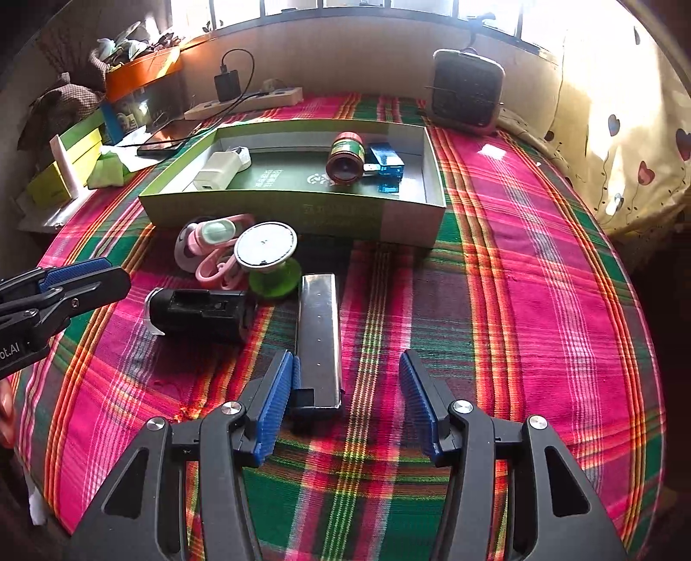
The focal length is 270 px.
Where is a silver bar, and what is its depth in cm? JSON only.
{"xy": [318, 392], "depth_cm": 10.9}
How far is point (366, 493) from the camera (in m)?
0.090
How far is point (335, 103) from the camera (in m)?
0.404
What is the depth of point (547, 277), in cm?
15.9
